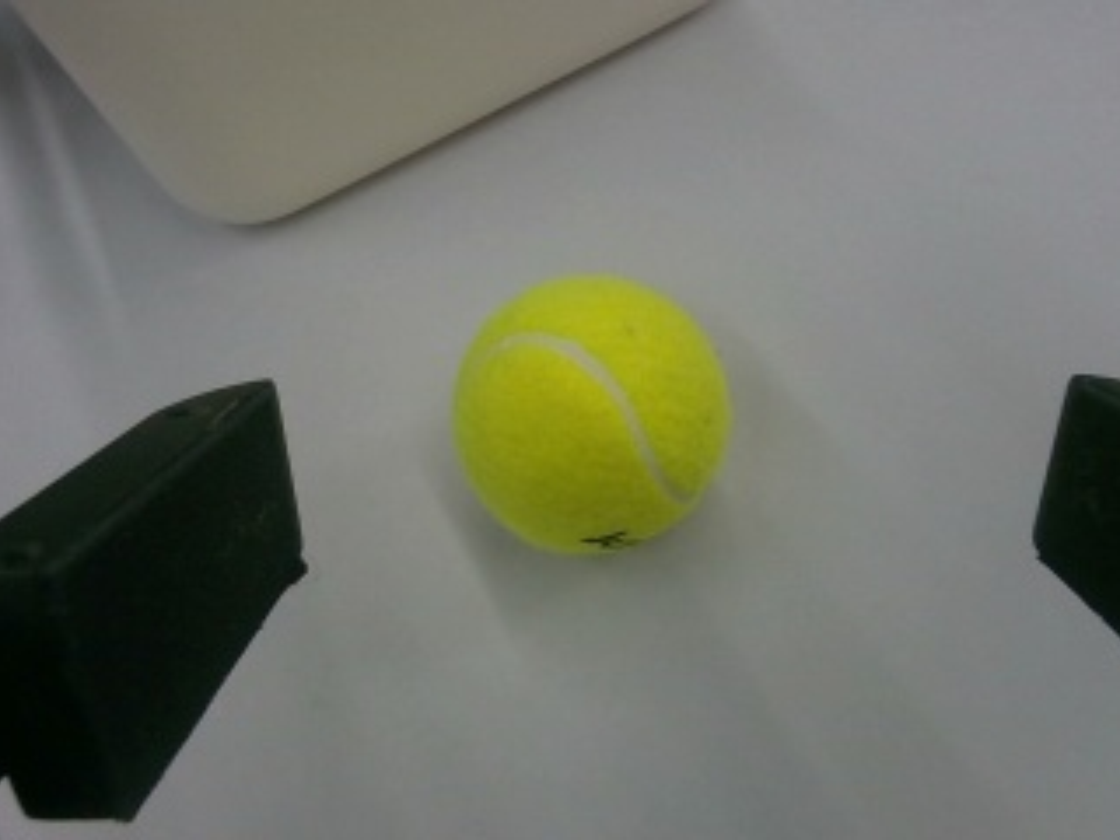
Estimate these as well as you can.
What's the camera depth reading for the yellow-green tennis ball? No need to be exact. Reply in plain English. I'd say 16 cm.
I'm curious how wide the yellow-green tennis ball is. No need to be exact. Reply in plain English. It's about 6 cm across.
